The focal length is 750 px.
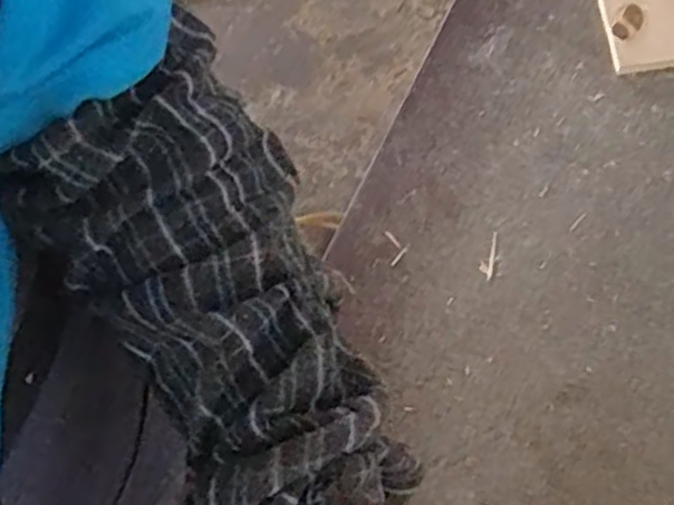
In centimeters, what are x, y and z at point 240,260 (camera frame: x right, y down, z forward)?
(-3.7, 0.3, 29.8)

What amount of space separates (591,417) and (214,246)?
0.305 m

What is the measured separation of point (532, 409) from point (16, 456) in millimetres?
309

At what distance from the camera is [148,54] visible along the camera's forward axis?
307 mm

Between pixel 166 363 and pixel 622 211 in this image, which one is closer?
pixel 166 363

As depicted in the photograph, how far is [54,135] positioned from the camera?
0.297 metres

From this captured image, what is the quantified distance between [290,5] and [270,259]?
1.538 m

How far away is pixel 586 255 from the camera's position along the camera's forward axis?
533 millimetres

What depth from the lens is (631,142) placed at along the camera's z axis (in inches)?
22.37

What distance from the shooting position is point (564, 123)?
580 millimetres

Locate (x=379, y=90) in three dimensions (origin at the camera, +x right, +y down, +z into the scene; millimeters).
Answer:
(90, -331, 1545)

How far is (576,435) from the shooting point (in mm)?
483

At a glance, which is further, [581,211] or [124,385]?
[581,211]

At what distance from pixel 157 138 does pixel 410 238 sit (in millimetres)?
288

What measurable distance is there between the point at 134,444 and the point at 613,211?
362 millimetres

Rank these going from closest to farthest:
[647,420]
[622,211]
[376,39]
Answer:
[647,420]
[622,211]
[376,39]

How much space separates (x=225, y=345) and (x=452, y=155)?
1.134 ft

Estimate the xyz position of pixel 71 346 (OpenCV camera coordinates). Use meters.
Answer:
(-0.125, 0.045, 0.375)

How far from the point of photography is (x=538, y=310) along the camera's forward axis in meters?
0.523

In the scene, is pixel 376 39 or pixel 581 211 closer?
pixel 581 211

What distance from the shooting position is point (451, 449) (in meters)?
0.494

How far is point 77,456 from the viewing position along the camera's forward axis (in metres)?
0.383

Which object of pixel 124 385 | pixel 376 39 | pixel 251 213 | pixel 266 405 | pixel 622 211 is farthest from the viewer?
pixel 376 39
